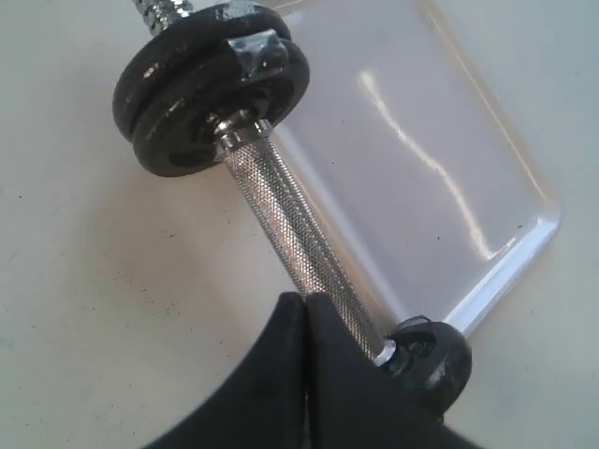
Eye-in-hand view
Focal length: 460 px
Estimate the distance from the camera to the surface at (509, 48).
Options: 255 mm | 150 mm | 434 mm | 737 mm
434 mm
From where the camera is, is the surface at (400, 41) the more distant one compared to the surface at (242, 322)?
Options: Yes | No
Yes
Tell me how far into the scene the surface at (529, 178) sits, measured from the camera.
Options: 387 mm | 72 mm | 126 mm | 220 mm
387 mm
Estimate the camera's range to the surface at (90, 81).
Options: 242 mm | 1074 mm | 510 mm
242 mm
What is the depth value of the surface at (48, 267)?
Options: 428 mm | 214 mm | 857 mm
214 mm
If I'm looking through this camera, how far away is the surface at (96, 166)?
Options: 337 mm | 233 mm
233 mm
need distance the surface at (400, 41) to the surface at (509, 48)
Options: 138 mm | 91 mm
138 mm
